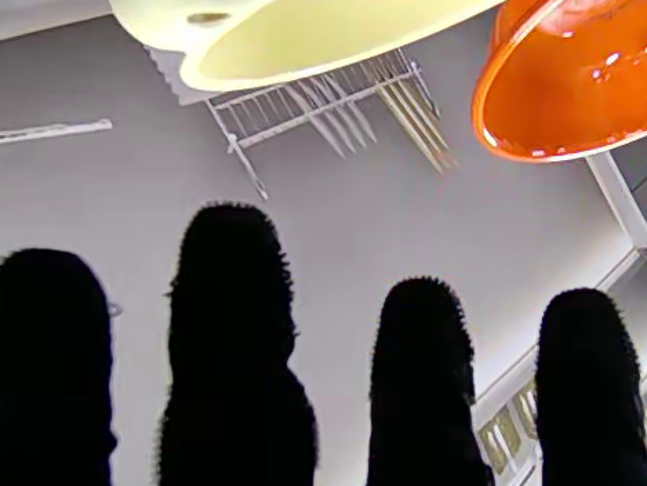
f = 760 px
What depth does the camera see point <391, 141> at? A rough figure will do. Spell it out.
Six hundred twenty-two millimetres.
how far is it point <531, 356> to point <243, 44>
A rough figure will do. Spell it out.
Five hundred thirty-three millimetres.
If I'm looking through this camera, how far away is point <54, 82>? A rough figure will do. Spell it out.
Four hundred seventy-six millimetres.
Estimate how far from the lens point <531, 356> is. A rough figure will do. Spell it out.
Six hundred sixty-nine millimetres.
